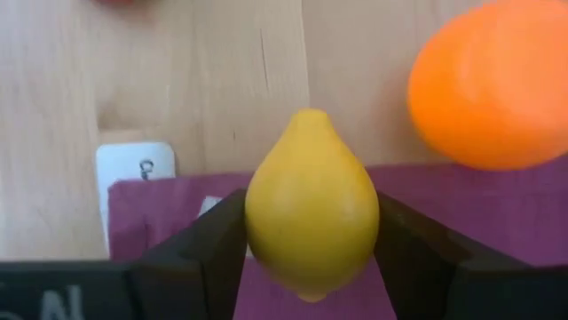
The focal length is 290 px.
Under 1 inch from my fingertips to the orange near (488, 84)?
No
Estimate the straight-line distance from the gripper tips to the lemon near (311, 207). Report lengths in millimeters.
28 millimeters away.
